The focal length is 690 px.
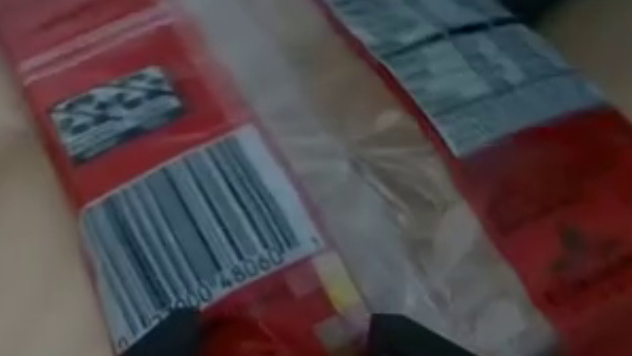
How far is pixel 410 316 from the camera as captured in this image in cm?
10.4

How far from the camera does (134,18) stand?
0.443ft

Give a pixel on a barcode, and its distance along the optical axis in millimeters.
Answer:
(172,210), 112 millimeters

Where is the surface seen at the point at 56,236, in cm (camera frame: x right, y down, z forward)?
(-4.5, 1.0, 11.4)

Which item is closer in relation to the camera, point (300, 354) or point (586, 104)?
point (300, 354)

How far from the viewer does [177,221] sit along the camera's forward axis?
0.363 ft

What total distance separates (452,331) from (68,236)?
0.064m

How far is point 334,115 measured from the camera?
123 mm

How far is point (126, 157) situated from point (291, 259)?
3.5cm

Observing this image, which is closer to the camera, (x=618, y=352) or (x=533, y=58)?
(x=618, y=352)

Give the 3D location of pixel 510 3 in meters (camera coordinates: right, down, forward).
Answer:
(0.037, -0.033, 0.141)

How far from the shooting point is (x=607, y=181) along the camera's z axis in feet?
0.382

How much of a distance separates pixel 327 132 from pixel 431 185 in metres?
0.020

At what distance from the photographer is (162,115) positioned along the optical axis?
0.401ft

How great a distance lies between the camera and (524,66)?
0.427ft

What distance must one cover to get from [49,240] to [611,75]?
0.358 ft

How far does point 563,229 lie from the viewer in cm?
11.1
